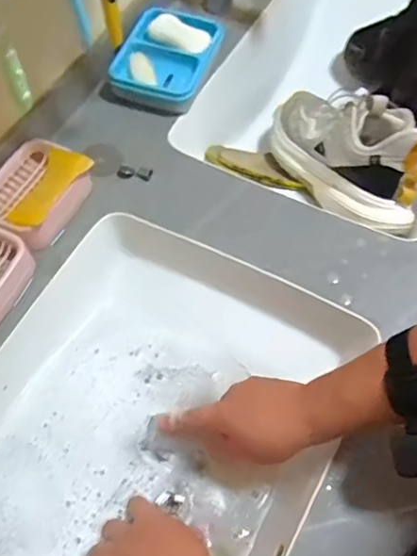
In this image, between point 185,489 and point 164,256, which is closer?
point 185,489

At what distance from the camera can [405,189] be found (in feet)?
2.065

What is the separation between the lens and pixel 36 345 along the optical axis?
0.591 m

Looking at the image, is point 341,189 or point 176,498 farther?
point 341,189

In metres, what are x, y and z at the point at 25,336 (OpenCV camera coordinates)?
(-0.208, 0.067, 0.589)

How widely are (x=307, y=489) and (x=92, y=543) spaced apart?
220 millimetres

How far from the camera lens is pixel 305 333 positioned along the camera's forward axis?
60.4 cm

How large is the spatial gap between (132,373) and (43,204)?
21.7 cm

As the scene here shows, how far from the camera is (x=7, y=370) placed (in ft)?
1.866

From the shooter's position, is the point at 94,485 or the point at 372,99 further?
the point at 372,99

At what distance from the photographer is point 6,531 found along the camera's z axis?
513 mm

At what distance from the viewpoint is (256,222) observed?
0.603 metres

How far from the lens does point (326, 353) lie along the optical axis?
1.993 feet

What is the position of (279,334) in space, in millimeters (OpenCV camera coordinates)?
(83, 67, 619)

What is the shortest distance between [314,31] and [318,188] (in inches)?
18.84

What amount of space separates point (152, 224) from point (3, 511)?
1.157 feet

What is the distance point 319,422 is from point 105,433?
0.247m

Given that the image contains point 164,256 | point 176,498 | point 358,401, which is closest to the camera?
point 358,401

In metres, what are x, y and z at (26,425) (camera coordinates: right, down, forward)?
(-0.200, 0.163, 0.561)

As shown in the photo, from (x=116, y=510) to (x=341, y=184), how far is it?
466mm

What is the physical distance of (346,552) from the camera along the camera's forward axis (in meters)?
0.430

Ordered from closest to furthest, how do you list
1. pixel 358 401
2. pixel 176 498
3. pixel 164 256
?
pixel 358 401
pixel 176 498
pixel 164 256

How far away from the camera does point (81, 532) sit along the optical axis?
510 millimetres
